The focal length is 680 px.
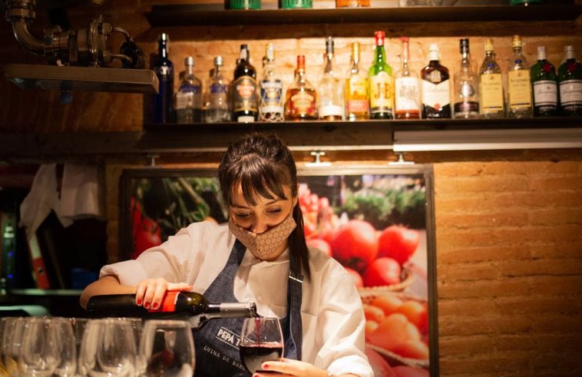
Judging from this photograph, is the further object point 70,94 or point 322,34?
point 322,34

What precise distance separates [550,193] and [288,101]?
123 centimetres

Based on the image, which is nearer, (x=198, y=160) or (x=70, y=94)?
(x=70, y=94)

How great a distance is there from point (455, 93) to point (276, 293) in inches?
56.4

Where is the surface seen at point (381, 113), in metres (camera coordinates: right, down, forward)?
(0.38, -0.32, 2.94)

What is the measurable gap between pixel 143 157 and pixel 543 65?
1822mm

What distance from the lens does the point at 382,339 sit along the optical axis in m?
2.93

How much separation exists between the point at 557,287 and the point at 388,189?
2.82ft

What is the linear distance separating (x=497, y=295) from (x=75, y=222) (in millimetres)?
3181

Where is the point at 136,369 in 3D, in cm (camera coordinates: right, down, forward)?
(-24, 29, 104)

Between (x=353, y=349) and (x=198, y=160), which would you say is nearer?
(x=353, y=349)

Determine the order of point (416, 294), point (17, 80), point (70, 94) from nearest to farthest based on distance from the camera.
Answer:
1. point (17, 80)
2. point (70, 94)
3. point (416, 294)

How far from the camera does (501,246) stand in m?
3.04

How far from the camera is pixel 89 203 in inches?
122

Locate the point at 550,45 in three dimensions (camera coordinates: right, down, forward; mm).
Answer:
(1172, -644, 3165)

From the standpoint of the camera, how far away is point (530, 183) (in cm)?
308

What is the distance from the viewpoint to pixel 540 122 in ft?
9.86

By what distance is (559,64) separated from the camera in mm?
3150

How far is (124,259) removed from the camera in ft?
9.88

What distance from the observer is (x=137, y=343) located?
107cm

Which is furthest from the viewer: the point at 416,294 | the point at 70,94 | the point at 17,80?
the point at 416,294

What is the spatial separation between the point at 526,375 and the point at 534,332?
0.19 meters

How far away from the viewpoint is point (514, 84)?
3.00 m
